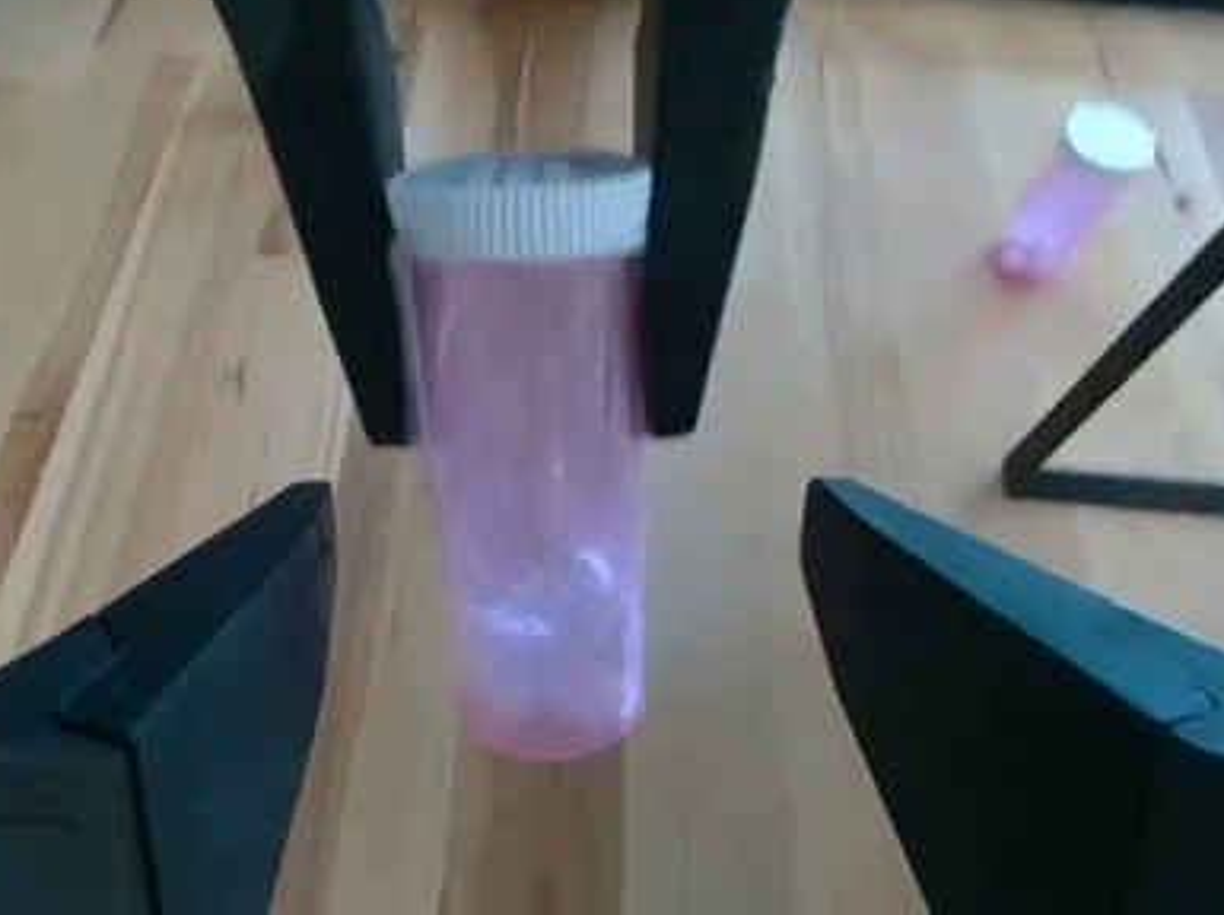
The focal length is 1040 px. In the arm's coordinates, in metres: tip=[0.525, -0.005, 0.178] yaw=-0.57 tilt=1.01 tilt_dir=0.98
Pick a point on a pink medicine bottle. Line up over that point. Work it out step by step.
Pink medicine bottle: at (519, 487)
Going straight down, the gripper lands at: (573, 598)
Error right in the image ~ -0.007 m
Error up in the image ~ 0.007 m
Image right, in the arm's axes = (cos(yaw), sin(yaw)) = (cos(-0.57), sin(-0.57)) = (0.842, -0.540)
Image up, in the arm's axes = (-sin(yaw), cos(yaw)) = (0.540, 0.842)
Move = error right * image right + error up * image up = -0.007 * (0.842, -0.540) + 0.007 * (0.540, 0.842) = (-0.002, 0.010) m
New position = tip + move = (0.525, -0.005) + (-0.002, 0.010) = (0.523, 0.005) m
Length of the move = sqrt((-0.002)**2 + 0.010**2) = 0.010 m
Lined up before moving (within 0.02 m)? 0.010 < 0.02, so yes
